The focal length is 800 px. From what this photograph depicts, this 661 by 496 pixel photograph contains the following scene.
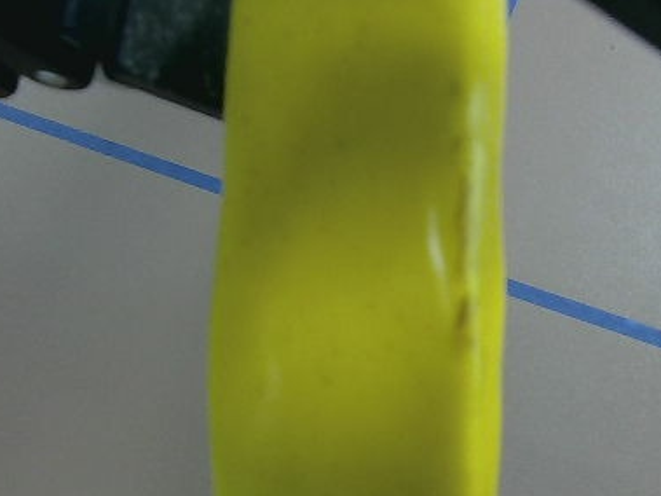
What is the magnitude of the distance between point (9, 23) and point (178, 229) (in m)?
0.36

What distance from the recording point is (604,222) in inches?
18.92

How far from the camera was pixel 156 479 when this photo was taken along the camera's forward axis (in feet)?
1.39

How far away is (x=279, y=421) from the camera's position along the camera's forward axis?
0.339 ft

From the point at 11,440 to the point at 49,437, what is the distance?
0.02 meters

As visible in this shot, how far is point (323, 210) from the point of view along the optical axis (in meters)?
0.10

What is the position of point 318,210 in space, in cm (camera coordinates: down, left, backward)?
(-0.5, 0.2, -10.5)

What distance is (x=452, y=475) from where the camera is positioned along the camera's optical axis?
3.89 inches

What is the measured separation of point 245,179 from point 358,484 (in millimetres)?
43

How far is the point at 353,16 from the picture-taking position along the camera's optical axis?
105 millimetres

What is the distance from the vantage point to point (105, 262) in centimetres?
47.6

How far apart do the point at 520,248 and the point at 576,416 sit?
101 millimetres

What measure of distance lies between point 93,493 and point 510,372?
234 millimetres

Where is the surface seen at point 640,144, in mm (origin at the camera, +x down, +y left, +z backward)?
(-64, -191, -502)

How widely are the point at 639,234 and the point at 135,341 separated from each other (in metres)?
0.30

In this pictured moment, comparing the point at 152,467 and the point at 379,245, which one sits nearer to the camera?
the point at 379,245

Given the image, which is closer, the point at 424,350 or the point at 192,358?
the point at 424,350

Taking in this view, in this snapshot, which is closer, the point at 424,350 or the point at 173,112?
the point at 424,350

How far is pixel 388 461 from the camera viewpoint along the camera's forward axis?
0.10 meters

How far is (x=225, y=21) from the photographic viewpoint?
5.99 inches

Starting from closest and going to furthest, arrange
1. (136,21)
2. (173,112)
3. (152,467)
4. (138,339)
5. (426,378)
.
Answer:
(426,378) → (136,21) → (152,467) → (138,339) → (173,112)

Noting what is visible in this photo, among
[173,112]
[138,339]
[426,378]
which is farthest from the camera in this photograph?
[173,112]

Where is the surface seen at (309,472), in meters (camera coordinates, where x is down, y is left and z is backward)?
(0.029, 0.003, -0.102)
